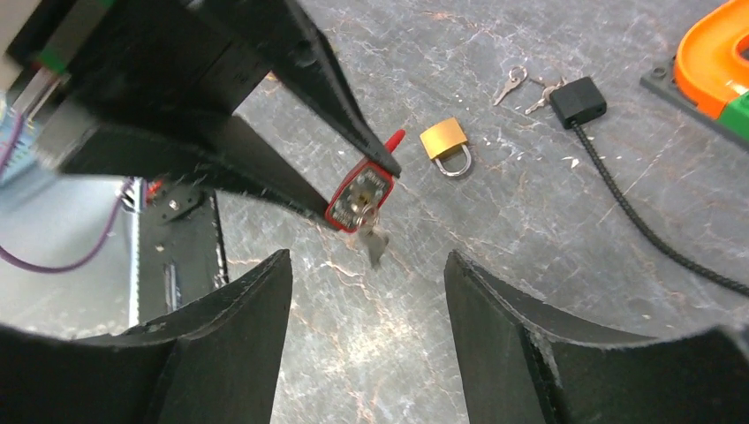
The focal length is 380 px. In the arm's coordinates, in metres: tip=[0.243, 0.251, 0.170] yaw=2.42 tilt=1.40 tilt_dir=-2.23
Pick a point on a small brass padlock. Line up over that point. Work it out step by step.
Small brass padlock: at (443, 137)
Going straight down, the gripper lands at: (449, 333)
Error right in the image ≈ 0.014 m
Error up in the image ≈ 0.168 m
Image right, in the arm's axes = (cos(yaw), sin(yaw)) = (cos(2.42), sin(2.42)) = (-0.751, 0.661)
Image up, in the arm's axes = (-sin(yaw), cos(yaw)) = (-0.661, -0.751)
Move = error right · image right + error up · image up = 0.014 · (-0.751, 0.661) + 0.168 · (-0.661, -0.751) = (-0.122, -0.117) m
Goal = tip + move = (0.243, 0.251) + (-0.122, -0.117) = (0.121, 0.134) m
Distance to move = √((-0.122)² + (-0.117)²) = 0.169 m
Lined up to begin with (within 0.02 m)? 0.169 ≥ 0.02, so no
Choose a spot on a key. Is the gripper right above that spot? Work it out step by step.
Key: at (516, 79)
Going straight down, the gripper lands at: (449, 333)
Error right in the image ≈ 0.086 m
Error up in the image ≈ 0.220 m
Image right, in the arm's axes = (cos(yaw), sin(yaw)) = (cos(2.42), sin(2.42)) = (-0.751, 0.661)
Image up, in the arm's axes = (-sin(yaw), cos(yaw)) = (-0.661, -0.751)
Move = error right · image right + error up · image up = 0.086 · (-0.751, 0.661) + 0.220 · (-0.661, -0.751) = (-0.210, -0.108) m
Goal = tip + move = (0.243, 0.251) + (-0.210, -0.108) = (0.033, 0.143) m
Distance to move = √((-0.210)² + (-0.108)²) = 0.236 m
Lined up (within 0.02 m)? 0.236 ≥ 0.02, so no
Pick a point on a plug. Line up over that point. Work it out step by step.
Plug: at (576, 99)
Going straight down, the gripper lands at: (449, 333)
Error right in the image ≈ 0.123 m
Error up in the image ≈ 0.167 m
Image right, in the arm's axes = (cos(yaw), sin(yaw)) = (cos(2.42), sin(2.42)) = (-0.751, 0.661)
Image up, in the arm's axes = (-sin(yaw), cos(yaw)) = (-0.661, -0.751)
Move = error right · image right + error up · image up = 0.123 · (-0.751, 0.661) + 0.167 · (-0.661, -0.751) = (-0.203, -0.044) m
Goal = tip + move = (0.243, 0.251) + (-0.203, -0.044) = (0.040, 0.207) m
Distance to move = √((-0.203)² + (-0.044)²) = 0.208 m
Lined up to begin with (within 0.02 m)? 0.208 ≥ 0.02, so no
